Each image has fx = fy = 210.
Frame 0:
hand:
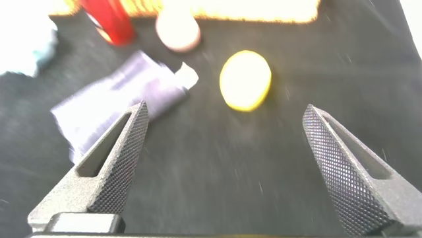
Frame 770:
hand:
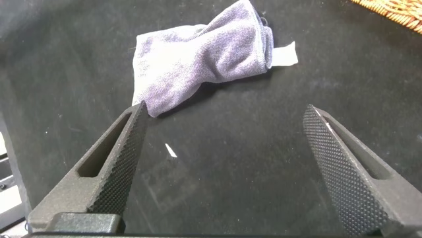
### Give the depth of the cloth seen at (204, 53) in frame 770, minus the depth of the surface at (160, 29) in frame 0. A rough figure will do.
-117 millimetres

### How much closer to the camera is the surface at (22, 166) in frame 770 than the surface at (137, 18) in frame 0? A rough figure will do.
112 millimetres

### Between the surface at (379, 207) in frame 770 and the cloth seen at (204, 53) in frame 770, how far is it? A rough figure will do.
about 200 millimetres

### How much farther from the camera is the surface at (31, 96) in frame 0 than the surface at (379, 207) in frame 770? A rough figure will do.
287 millimetres

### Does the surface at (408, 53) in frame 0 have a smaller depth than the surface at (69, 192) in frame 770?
no

